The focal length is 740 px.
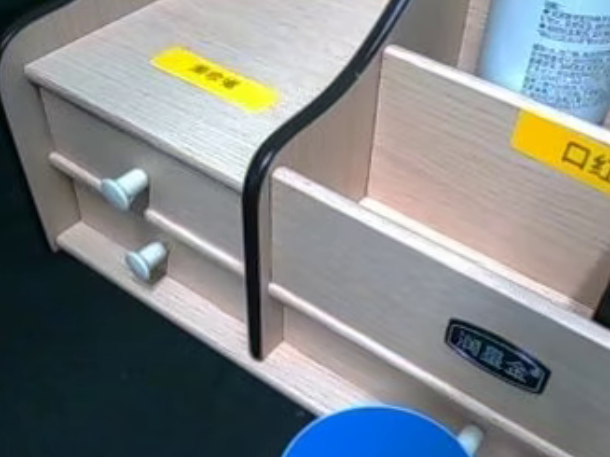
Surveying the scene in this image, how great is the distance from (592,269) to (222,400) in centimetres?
13.3

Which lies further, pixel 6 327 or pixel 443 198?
pixel 6 327

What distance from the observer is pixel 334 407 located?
25.3cm

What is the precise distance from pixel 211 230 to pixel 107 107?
2.08 inches

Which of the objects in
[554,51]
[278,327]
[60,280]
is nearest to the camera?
[554,51]

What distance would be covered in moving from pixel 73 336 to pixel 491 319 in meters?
0.165

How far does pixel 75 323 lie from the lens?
28.3 centimetres

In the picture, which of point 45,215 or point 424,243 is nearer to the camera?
point 424,243

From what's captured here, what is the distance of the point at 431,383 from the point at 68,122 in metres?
0.157

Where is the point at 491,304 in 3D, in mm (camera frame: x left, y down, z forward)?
(-47, 20, 185)

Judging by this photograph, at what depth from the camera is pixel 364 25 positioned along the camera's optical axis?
0.294m

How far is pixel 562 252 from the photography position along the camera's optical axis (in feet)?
0.761

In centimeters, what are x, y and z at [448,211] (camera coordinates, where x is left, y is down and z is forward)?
(-4.9, -0.5, 25.3)

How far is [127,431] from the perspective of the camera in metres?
0.248

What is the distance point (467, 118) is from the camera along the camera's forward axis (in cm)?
22.9

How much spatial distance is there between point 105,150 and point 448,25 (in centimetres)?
12.9

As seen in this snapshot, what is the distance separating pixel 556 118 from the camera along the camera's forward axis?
0.211 m

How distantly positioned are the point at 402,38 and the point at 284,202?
7.1cm

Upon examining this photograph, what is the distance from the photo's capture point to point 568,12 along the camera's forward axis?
202 mm

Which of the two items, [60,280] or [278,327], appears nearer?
[278,327]

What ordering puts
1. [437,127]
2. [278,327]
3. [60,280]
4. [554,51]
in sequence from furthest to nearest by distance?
1. [60,280]
2. [278,327]
3. [437,127]
4. [554,51]

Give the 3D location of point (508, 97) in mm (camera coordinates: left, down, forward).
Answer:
(-60, -38, 218)

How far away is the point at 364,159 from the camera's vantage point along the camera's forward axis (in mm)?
259
